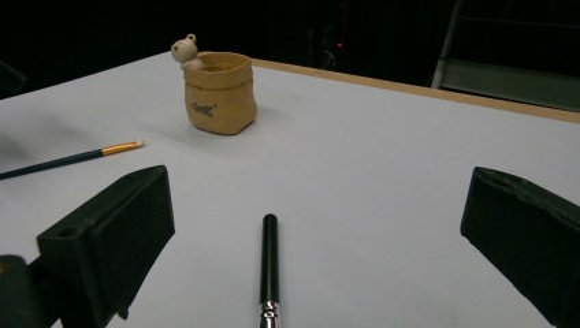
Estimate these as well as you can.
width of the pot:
76 mm
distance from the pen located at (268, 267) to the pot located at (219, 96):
202 mm
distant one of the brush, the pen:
the brush
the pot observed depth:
320 mm
